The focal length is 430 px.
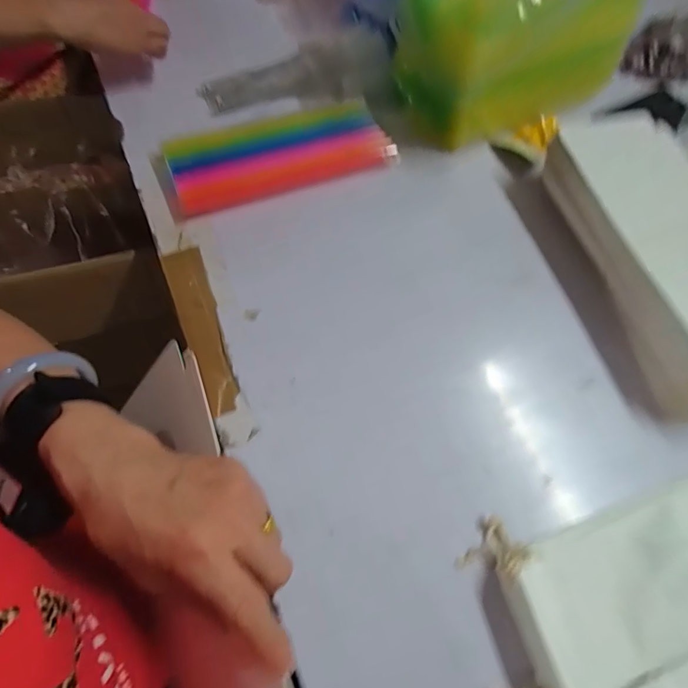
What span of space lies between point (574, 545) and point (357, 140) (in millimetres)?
495

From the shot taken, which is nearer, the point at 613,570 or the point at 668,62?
the point at 613,570

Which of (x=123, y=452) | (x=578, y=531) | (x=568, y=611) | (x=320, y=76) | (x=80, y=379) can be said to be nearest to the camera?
(x=123, y=452)

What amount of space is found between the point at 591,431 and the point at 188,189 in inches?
19.77

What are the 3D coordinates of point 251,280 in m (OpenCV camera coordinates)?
(-0.099, -0.068, 0.466)

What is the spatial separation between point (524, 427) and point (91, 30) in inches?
25.87

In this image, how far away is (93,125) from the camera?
66.1cm

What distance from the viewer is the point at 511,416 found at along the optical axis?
42.1 centimetres

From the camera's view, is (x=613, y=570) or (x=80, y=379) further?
(x=613, y=570)

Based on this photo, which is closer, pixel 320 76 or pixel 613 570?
pixel 613 570

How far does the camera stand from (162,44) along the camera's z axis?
0.566 metres

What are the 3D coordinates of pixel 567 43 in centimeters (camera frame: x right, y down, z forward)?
(26.2, -35.2, 50.7)

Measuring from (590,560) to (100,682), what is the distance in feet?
1.158

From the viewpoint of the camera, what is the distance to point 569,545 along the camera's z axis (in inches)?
14.30

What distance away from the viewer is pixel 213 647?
0.251 meters

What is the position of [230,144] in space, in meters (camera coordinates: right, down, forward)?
(-0.136, -0.239, 0.520)

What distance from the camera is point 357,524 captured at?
15.39 inches

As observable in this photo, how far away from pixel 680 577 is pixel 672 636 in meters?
0.046

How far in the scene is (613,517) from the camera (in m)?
0.377

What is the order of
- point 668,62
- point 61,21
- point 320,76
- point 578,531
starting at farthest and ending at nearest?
1. point 668,62
2. point 320,76
3. point 61,21
4. point 578,531

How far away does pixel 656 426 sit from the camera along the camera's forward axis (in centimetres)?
42.4

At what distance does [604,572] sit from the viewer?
35.0 centimetres

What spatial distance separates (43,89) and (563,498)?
0.960 meters
